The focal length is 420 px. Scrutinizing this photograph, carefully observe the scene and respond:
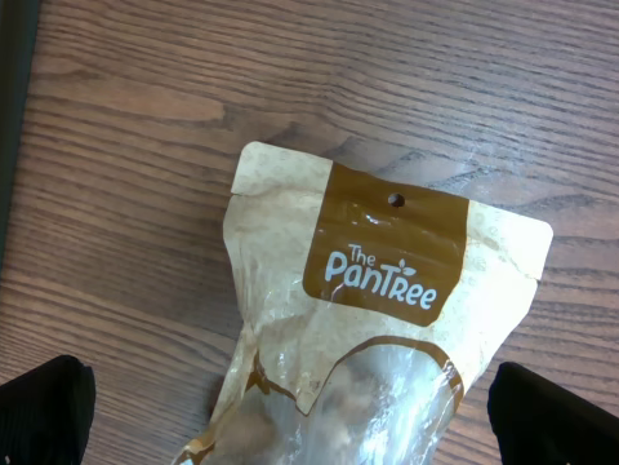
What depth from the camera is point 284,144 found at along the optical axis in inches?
8.53

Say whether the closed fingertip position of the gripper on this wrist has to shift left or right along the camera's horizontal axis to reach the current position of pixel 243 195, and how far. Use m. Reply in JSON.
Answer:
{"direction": "left", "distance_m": 0.026}

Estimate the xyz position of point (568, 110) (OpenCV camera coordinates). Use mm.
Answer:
(123, -58, 204)

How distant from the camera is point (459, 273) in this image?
0.637ft

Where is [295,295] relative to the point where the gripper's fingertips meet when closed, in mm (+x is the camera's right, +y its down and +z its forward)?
(0, -7, 88)

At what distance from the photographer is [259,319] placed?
0.19 metres

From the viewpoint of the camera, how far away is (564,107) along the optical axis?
204mm

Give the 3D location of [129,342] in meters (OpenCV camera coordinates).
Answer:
(-0.104, 0.064, 0.237)

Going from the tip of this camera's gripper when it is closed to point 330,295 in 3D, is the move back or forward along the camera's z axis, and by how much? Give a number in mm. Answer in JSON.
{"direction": "forward", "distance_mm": 88}

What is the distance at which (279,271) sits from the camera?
0.18m

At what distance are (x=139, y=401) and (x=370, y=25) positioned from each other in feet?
0.79

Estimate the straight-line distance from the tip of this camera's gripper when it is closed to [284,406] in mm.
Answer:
101

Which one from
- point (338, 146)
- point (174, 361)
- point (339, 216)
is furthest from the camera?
point (174, 361)

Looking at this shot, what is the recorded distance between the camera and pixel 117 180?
0.23 metres

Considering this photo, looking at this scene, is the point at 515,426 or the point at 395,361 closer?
the point at 515,426

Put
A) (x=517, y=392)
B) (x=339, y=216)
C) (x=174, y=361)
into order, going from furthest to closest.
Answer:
(x=174, y=361) > (x=339, y=216) > (x=517, y=392)

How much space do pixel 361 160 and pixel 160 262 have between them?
0.12 m

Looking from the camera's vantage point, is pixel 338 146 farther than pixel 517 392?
Yes

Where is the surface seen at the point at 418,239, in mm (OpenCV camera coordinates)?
(49, 3, 192)

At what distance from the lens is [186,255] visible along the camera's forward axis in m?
0.23

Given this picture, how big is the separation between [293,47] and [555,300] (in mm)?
183

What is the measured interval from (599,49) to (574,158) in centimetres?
5.0

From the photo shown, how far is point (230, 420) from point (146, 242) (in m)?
0.10

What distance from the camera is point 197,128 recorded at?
219mm

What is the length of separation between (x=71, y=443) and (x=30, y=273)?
187mm

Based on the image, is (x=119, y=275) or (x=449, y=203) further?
(x=119, y=275)

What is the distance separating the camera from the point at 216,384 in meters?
0.23
